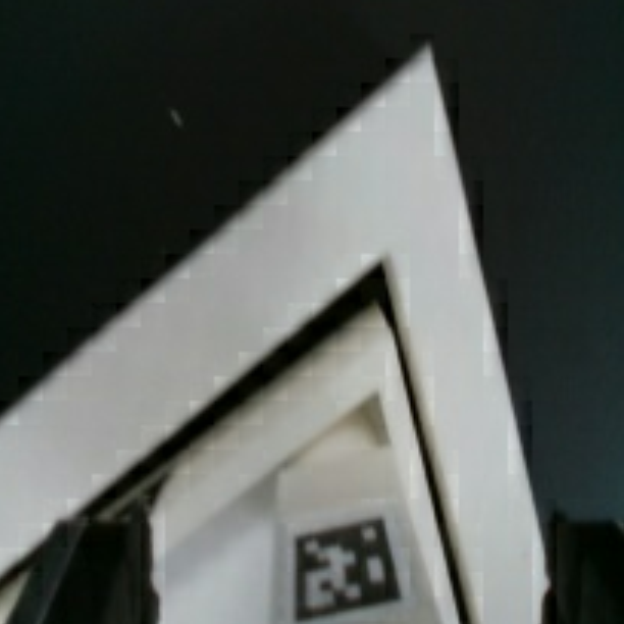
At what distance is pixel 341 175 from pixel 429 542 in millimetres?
59

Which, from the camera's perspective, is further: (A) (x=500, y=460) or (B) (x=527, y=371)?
(B) (x=527, y=371)

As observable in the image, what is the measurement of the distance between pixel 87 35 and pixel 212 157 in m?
0.040

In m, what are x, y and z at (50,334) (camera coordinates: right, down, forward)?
(-0.079, 0.004, 0.147)

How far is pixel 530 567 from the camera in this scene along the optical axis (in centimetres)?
12.7

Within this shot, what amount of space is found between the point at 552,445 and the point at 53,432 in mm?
143

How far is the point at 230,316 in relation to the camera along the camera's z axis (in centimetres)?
11.8

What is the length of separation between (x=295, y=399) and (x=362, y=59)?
0.059m

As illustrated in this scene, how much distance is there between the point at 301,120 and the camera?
0.141 m

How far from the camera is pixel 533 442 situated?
0.151m

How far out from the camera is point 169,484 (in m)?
0.130

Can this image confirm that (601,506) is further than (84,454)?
Yes

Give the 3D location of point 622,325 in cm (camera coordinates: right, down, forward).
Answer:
(9.5, 0.2, 14.8)

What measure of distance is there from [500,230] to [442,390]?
41mm

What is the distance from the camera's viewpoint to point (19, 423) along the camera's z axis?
0.395ft

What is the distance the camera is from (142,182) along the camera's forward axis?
143 mm

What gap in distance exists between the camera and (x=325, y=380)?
121 mm

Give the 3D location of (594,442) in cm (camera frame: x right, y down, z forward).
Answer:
(8.9, 2.3, 15.2)

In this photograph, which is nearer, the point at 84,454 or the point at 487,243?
the point at 84,454

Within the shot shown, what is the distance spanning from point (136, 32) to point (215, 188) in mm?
33

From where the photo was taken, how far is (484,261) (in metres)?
0.145
